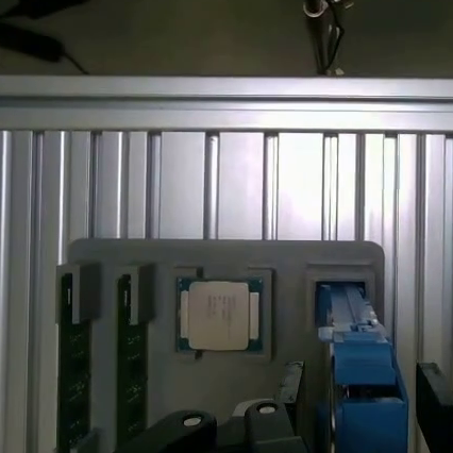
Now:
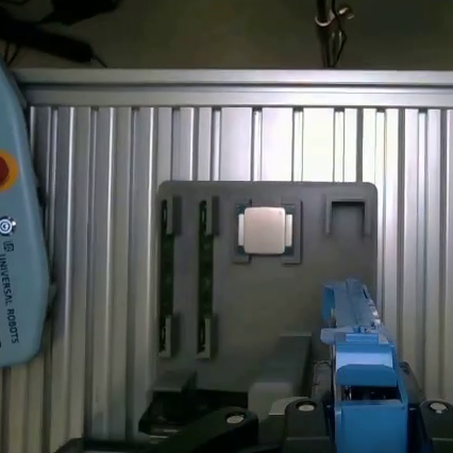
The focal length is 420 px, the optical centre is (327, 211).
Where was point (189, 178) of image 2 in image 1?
[116, 233]
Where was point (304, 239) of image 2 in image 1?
[277, 328]
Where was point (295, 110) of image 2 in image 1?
[267, 135]
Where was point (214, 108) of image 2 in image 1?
[151, 133]
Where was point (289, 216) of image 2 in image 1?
[255, 295]
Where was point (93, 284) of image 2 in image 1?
out of view
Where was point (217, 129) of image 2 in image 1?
[156, 162]
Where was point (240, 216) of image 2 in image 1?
[184, 294]
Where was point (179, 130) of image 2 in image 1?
[101, 163]
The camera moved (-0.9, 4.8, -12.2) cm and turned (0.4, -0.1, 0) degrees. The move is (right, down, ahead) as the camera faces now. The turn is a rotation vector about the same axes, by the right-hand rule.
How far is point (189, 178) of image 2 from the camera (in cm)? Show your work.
Same point in image 1: (116, 233)
Lens distortion: small
Without the rotation = (116, 233) rotated by (-0.4, 0.1, 0) degrees = (117, 236)
Disparity in x = 117 - 189 = -72 px
Pixels from centre = 117 - 327 = -210 px
Depth = (focal length · move right - pixels from centre · move ahead) / disparity = (420 · (-0.9) - (-210) · (-12.2)) / (-72) = (-378 - 2562) / (-72) = -2940 / (-72) = 40.8 cm
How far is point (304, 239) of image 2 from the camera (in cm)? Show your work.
Same point in image 1: (277, 328)
Lens distortion: small
Without the rotation = (277, 328) rotated by (-0.4, 0.1, 0) degrees = (278, 331)
Disparity in y = 331 - 239 = 92 px
Pixels from centre = 331 - 211 = 120 px
Depth = (focal length · move down - pixels from centre · move ahead) / disparity = (420 · 4.8 - 120 · (-12.2)) / 92 = (2016 - (-1464)) / 92 = 3480 / 92 = 37.8 cm
